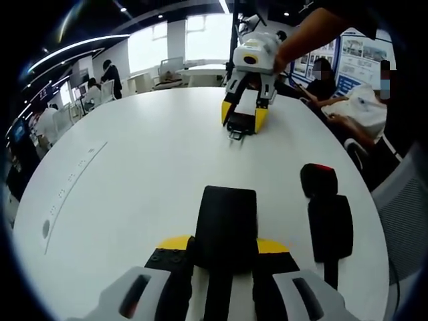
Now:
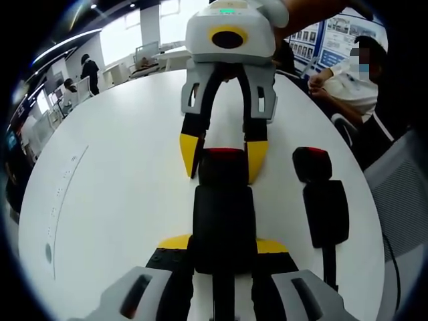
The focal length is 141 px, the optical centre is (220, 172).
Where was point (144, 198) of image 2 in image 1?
[154, 196]
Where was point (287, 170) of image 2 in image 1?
[294, 186]
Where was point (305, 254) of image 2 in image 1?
[305, 268]
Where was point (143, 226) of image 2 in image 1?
[147, 221]
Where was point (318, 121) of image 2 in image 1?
[328, 142]
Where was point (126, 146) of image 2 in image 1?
[144, 149]
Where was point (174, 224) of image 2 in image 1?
[178, 223]
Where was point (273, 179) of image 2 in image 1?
[280, 192]
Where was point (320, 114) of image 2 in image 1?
[332, 136]
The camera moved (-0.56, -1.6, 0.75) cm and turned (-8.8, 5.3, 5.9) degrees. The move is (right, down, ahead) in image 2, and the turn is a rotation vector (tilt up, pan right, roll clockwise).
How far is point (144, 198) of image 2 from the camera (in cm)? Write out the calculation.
In image 1: (154, 196)
Lens distortion: too large to triangulate
Estimated depth ≈ 14.6 cm
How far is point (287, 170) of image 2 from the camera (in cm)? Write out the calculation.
In image 1: (294, 186)
Lens distortion: too large to triangulate
Estimated depth ≈ 17.3 cm
